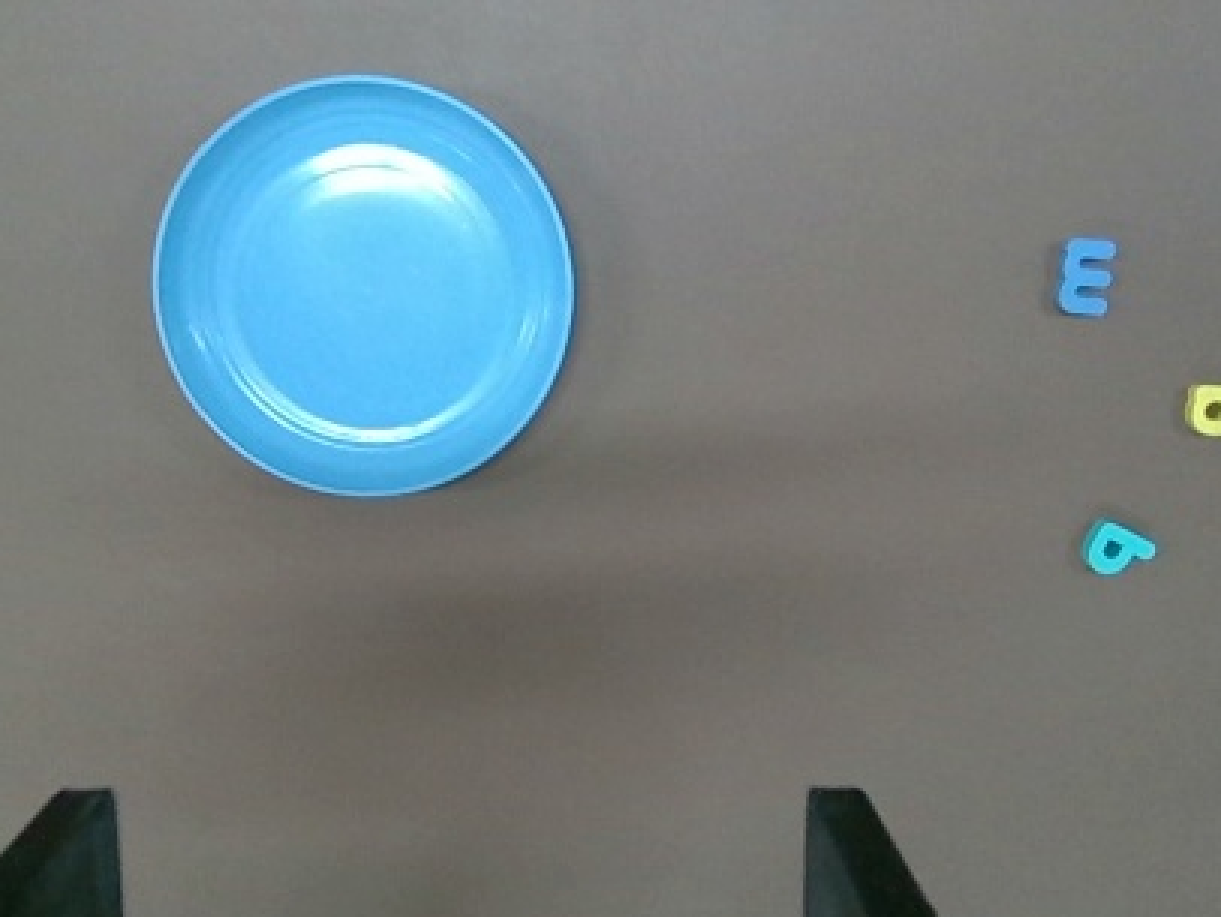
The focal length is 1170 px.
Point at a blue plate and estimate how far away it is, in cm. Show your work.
Position in the image: (365, 278)
Endpoints: (154, 285), (572, 285)
Size in pixels = 572 - 154 = 418 px
Physical size ≈ 19.7 cm
Distance from the camera = focal length × physical size / size in pixels = 1170 × 19.7 / 418 = 55.1 cm
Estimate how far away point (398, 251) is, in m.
0.562
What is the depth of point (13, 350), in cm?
57.5
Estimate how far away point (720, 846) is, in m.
0.611
